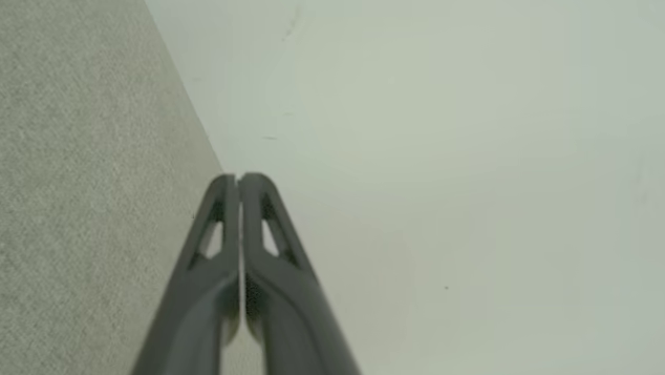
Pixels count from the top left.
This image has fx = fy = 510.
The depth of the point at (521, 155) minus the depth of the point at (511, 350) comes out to -25.3 cm.
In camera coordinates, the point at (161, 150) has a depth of 31.2 cm.
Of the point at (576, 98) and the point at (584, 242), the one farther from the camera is the point at (584, 242).
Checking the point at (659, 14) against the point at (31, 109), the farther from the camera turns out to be the point at (659, 14).
